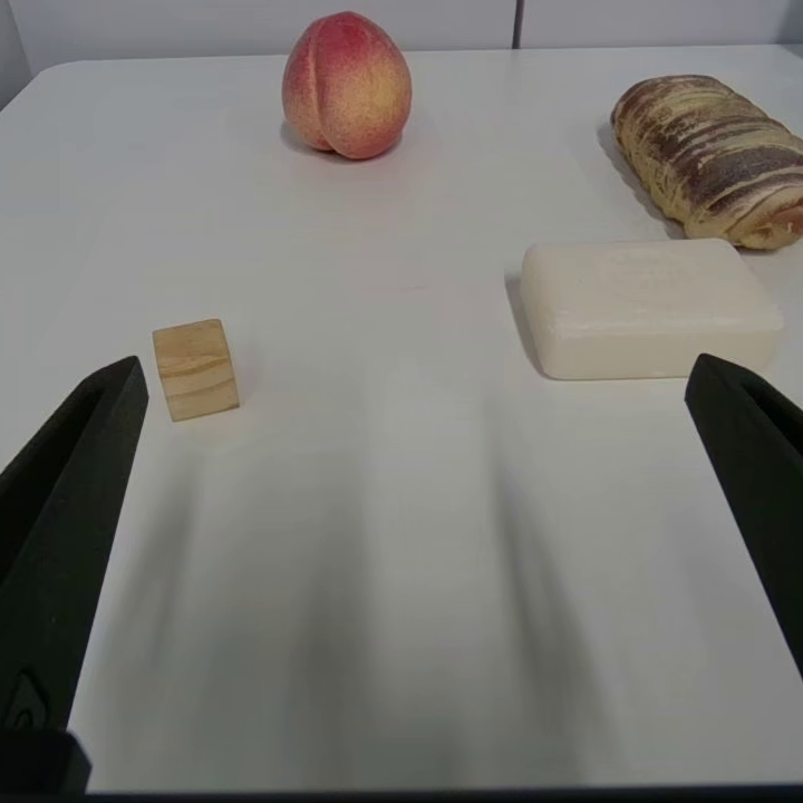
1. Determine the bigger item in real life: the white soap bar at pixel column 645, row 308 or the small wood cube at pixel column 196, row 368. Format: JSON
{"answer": "white soap bar"}
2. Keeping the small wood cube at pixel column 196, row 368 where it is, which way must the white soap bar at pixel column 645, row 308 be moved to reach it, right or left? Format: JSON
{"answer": "left"}
